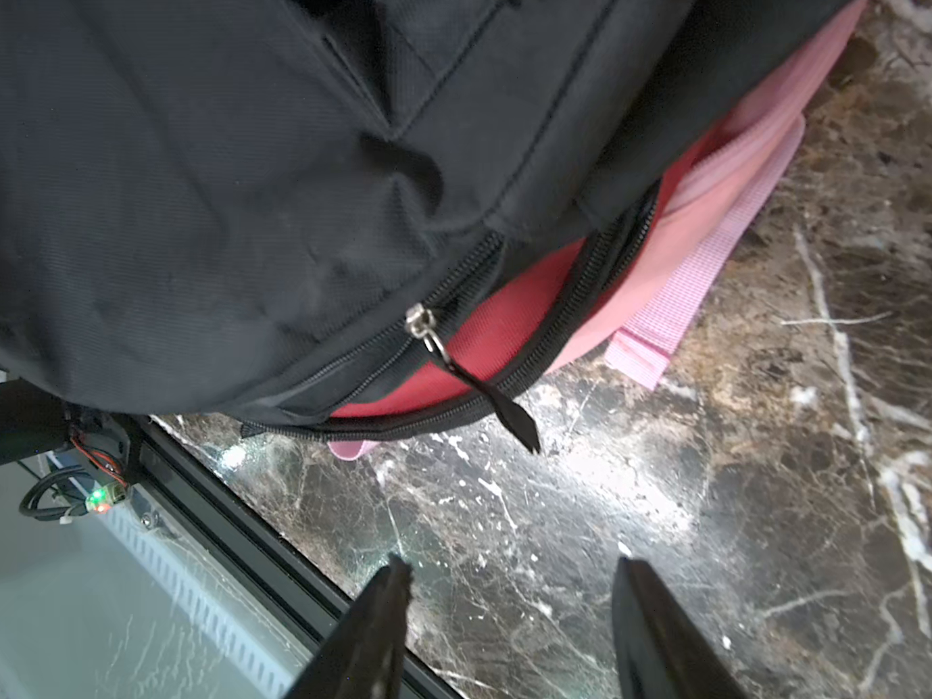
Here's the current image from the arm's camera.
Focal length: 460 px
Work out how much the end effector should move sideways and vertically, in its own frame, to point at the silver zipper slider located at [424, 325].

24 millimetres left, 35 millimetres up

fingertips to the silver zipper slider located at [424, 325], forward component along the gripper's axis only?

45 millimetres

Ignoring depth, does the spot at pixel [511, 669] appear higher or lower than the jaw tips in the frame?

lower

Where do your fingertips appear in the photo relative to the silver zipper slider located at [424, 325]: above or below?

below

